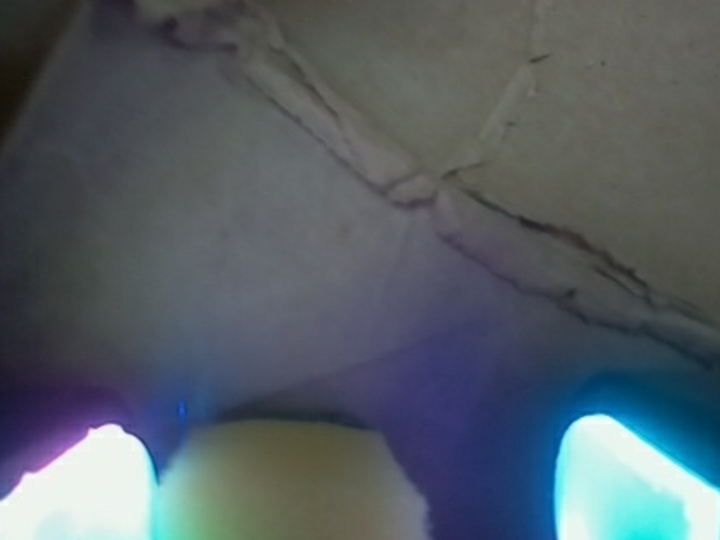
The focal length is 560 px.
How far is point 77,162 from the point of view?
0.092 meters

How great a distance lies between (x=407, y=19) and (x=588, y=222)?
49 mm

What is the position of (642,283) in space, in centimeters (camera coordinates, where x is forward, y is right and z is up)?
(10.0, 5.0, -0.3)

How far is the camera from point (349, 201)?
0.319 ft

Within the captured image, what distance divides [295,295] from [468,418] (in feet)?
0.119

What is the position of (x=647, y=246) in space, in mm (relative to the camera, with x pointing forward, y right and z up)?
(100, 51, 4)

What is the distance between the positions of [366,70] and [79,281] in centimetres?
6.2

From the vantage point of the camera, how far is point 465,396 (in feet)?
0.323

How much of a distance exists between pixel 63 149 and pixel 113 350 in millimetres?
35

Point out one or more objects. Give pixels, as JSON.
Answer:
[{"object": "green sponge", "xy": [286, 517]}]

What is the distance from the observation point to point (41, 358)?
0.092 meters

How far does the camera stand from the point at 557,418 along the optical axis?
99mm

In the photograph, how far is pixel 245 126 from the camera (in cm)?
9.5

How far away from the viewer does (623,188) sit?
3.94 inches

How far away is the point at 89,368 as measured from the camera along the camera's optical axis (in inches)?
3.65
